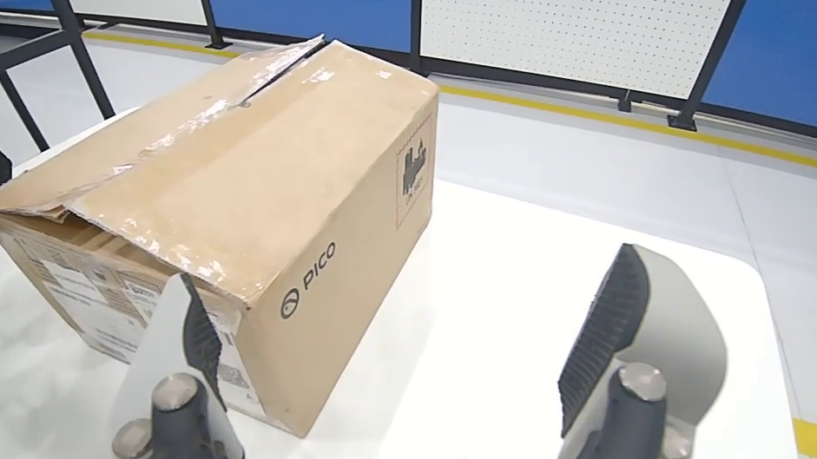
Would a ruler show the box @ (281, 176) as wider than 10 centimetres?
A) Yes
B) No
A)
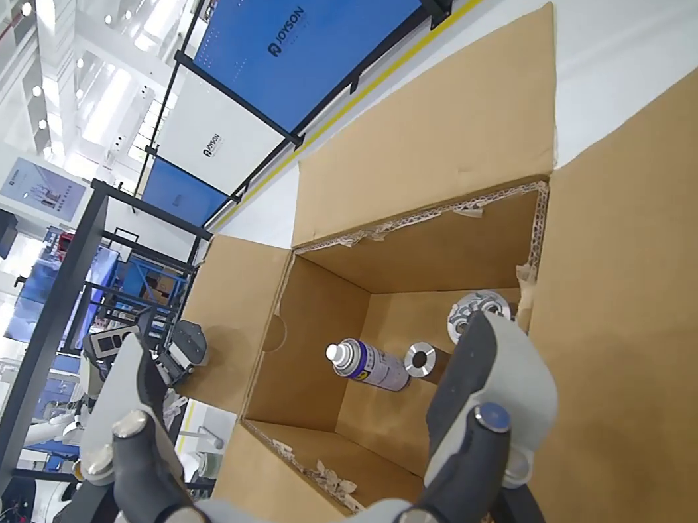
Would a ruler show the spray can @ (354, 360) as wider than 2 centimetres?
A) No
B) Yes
B)
